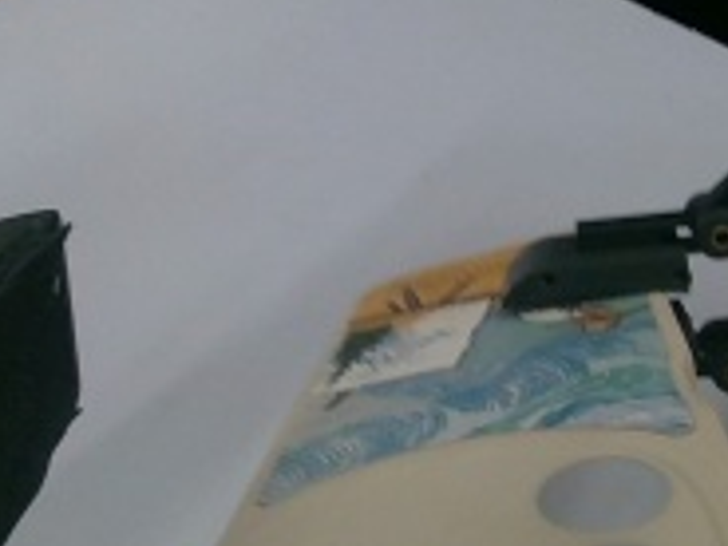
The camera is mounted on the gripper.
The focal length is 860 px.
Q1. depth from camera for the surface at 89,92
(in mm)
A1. 374 mm

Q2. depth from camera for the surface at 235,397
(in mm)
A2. 294 mm

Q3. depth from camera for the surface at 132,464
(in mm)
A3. 274 mm

